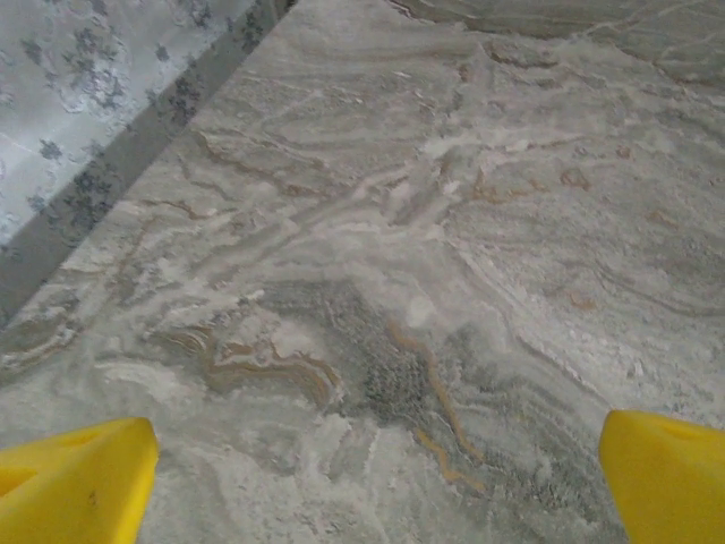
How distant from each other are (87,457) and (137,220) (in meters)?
0.191

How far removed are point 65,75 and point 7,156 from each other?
0.062 metres

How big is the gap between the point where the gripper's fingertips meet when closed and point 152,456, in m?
0.047

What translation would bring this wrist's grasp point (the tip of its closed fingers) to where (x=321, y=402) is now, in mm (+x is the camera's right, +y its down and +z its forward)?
(-19, 14, 74)

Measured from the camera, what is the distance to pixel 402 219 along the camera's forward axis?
0.218 m

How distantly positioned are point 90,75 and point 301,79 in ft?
0.446

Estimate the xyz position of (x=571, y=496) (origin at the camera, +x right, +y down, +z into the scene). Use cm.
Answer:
(6.4, 7.1, 13.9)

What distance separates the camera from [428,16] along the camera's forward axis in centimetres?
34.3

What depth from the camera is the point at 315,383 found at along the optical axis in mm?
171

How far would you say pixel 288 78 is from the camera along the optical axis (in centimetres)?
30.8

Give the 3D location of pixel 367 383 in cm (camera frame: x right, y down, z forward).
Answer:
(0.0, 4.2, 16.9)

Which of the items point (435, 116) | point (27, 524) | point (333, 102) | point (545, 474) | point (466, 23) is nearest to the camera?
point (27, 524)

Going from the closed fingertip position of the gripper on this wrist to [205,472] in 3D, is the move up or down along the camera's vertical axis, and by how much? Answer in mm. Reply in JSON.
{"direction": "down", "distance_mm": 35}

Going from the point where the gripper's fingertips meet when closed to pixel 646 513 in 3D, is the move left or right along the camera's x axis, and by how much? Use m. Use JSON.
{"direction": "right", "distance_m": 0.048}

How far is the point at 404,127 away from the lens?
26.1 cm

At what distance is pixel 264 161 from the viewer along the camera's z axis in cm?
25.6

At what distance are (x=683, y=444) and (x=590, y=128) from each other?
0.215 meters

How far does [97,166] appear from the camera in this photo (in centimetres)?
30.2

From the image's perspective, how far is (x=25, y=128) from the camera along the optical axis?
0.835 feet

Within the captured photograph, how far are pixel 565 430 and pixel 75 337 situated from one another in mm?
205

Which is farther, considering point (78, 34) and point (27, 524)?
point (78, 34)

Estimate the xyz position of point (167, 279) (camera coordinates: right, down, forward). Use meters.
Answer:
(-0.095, 0.003, 0.210)

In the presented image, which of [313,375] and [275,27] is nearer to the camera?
[313,375]

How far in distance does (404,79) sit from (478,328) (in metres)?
0.188

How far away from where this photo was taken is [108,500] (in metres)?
0.078

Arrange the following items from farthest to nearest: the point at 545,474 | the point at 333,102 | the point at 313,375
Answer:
the point at 333,102, the point at 313,375, the point at 545,474
